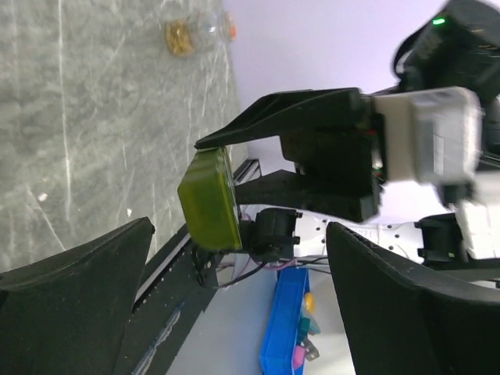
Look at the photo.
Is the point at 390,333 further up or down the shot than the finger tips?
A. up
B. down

B

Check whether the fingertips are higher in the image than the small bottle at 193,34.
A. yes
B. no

B

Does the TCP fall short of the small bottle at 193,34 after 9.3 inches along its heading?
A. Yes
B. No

A

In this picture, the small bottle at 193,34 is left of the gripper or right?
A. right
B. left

B

